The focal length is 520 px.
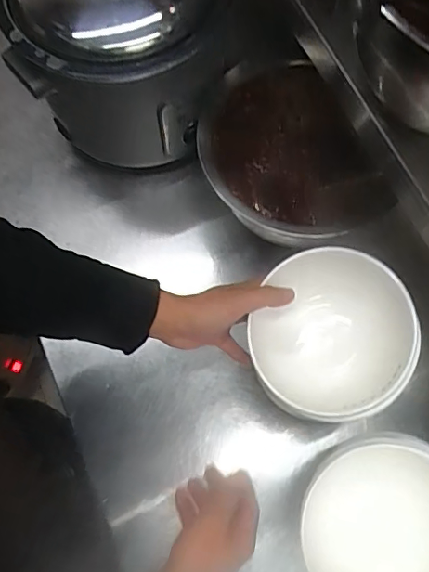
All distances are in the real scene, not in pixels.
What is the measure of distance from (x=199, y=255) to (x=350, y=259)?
0.309 meters

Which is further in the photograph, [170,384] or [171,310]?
[170,384]

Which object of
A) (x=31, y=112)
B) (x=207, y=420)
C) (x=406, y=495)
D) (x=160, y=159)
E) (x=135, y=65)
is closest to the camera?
(x=406, y=495)

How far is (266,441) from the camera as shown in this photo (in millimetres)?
685

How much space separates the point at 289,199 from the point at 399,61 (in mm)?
344

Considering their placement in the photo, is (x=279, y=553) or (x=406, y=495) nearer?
(x=406, y=495)

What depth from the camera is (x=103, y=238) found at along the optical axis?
0.827 m

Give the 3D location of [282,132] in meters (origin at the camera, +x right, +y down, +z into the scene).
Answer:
(0.102, -0.227, 0.783)

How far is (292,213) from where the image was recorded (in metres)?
0.747

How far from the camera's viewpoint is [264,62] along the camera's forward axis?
751 millimetres

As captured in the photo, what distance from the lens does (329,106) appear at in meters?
0.731

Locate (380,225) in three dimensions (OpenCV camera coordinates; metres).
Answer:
(0.234, -0.085, 0.732)

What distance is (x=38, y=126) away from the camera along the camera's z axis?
895mm

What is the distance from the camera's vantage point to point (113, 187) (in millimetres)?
843

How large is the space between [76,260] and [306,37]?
37.9 centimetres

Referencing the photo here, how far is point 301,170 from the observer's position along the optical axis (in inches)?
30.31

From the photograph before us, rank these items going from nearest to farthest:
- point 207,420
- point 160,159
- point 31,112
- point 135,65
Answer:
point 135,65
point 207,420
point 160,159
point 31,112

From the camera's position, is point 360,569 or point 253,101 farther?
point 253,101

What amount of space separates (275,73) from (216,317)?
1.336 ft

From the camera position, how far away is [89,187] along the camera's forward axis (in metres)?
0.850

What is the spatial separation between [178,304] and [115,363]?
0.246 metres

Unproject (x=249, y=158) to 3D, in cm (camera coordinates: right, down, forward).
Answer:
(5.1, -18.6, 77.4)

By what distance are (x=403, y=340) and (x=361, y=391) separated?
0.233 feet
